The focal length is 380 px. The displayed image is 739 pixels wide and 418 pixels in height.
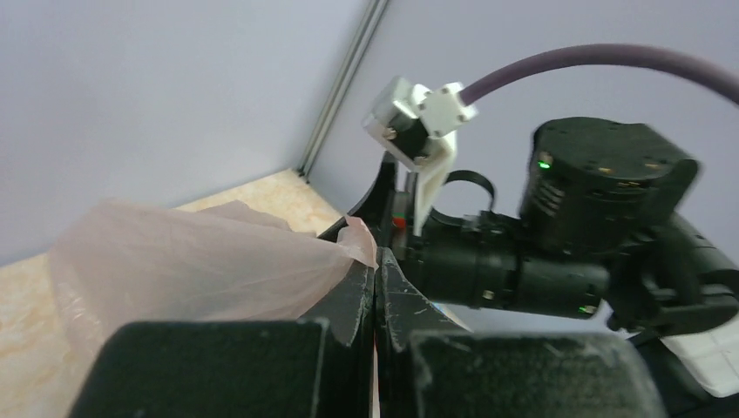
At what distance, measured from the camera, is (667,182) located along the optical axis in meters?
0.179

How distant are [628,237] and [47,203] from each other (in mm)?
684

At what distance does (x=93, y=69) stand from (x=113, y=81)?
30mm

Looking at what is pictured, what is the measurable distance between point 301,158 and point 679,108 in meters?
0.816

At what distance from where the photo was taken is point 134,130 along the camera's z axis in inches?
22.09

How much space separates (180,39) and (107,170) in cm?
22.9

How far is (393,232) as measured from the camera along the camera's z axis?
0.207 metres

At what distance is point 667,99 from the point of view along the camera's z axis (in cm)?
61.6

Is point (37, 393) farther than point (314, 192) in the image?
No

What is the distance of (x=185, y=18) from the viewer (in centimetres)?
50.5

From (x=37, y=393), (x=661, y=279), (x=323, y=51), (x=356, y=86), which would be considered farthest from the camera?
(x=356, y=86)

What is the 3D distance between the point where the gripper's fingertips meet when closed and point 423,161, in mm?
64

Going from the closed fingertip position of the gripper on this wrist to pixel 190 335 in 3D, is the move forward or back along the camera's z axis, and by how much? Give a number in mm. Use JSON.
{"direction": "back", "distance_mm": 115}

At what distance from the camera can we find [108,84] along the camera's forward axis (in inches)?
19.06

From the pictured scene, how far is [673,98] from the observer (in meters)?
0.611

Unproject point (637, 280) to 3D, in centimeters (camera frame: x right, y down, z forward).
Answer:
(15.1, 4.1, 21.5)

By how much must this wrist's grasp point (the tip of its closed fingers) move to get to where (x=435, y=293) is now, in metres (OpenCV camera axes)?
(0.035, 0.030, 0.071)

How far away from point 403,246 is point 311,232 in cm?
64.9

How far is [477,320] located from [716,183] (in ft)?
1.702

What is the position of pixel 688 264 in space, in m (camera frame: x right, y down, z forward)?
(0.173, 0.031, 0.206)

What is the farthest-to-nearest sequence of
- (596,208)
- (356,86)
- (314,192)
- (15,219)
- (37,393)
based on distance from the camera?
(314,192)
(356,86)
(15,219)
(37,393)
(596,208)

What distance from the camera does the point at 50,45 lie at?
1.339 ft

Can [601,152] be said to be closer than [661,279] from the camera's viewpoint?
Yes

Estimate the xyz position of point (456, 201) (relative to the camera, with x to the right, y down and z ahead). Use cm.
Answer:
(18.5, -1.7, 86.7)

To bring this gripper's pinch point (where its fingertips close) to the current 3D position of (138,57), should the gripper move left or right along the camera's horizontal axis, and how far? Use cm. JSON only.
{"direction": "left", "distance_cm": 31.3}

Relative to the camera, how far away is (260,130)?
801mm

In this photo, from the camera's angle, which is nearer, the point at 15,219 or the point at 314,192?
the point at 15,219
